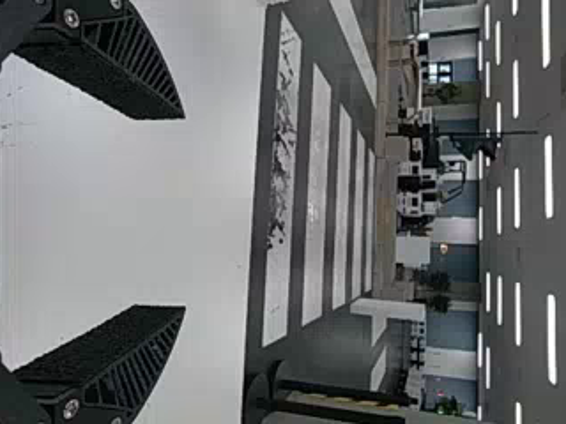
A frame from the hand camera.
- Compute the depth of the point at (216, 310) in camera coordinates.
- 0.540 meters.
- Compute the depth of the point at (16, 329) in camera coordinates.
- 0.299 meters.
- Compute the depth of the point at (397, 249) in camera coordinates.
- 8.392 meters.
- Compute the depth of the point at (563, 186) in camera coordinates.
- 4.831 meters.
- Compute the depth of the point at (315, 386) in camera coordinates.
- 2.525 meters.
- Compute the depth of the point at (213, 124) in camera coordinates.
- 0.530 meters.
